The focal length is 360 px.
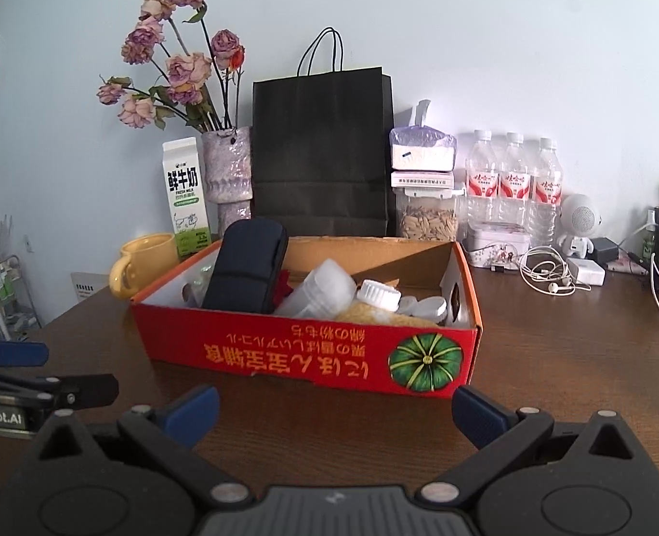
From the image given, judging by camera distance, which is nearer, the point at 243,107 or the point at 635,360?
the point at 635,360

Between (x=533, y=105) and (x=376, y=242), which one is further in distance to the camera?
(x=533, y=105)

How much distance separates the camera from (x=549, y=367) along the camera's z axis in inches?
11.76

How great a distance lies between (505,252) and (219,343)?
1.495 feet

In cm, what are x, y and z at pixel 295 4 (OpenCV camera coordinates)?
(-7.3, -55.5, 59.8)

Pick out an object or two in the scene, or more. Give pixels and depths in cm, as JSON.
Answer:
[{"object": "white-capped bottle", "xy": [378, 295], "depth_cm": 32.2}, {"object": "white jar", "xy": [326, 288], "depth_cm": 32.7}, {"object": "seed jar", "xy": [428, 216], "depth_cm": 57.5}]

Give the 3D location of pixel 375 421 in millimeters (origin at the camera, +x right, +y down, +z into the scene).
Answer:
(36, 119, 260)

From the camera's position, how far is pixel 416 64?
1.929 ft

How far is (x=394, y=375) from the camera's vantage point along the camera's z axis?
277 mm

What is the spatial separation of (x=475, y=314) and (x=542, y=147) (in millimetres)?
474

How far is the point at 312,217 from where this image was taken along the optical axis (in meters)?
0.652

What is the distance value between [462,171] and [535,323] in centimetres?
34.7

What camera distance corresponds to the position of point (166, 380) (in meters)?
0.317

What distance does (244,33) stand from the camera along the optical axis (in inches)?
25.63

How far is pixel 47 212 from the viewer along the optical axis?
3.582ft

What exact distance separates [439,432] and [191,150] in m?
0.645

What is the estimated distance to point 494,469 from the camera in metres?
0.057

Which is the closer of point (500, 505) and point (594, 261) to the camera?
point (500, 505)
